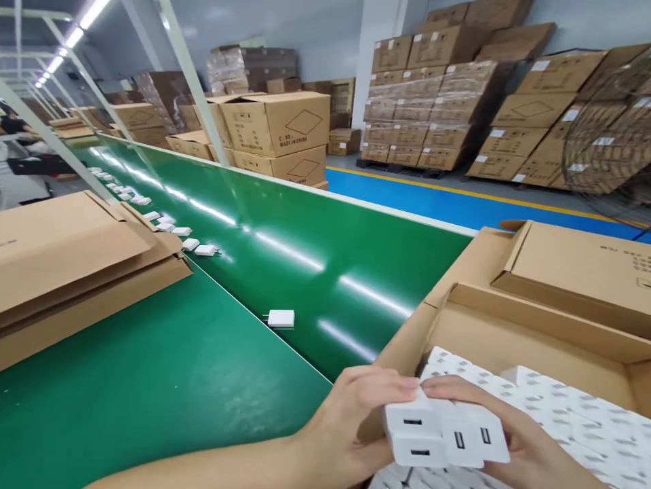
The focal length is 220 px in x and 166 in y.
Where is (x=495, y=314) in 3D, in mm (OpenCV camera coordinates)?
(293, 162, 415)

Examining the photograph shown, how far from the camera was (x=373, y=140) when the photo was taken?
2608 millimetres

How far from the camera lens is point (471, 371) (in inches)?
11.91

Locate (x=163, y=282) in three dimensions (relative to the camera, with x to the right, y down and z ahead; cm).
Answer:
(-33.0, 10.3, 40.0)

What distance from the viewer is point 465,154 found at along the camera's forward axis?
219.5 centimetres

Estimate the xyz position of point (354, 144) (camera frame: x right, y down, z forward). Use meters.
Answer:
(0.402, -1.934, 3.240)

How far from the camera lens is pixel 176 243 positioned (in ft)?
1.29

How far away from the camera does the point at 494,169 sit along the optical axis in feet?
7.22

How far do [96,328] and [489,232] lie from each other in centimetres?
91.9

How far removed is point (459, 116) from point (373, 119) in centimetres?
90.1

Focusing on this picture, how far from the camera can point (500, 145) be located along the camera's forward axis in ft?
6.80

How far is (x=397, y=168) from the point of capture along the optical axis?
2649 millimetres

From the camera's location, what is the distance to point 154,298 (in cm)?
39.0

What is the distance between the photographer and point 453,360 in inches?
12.36
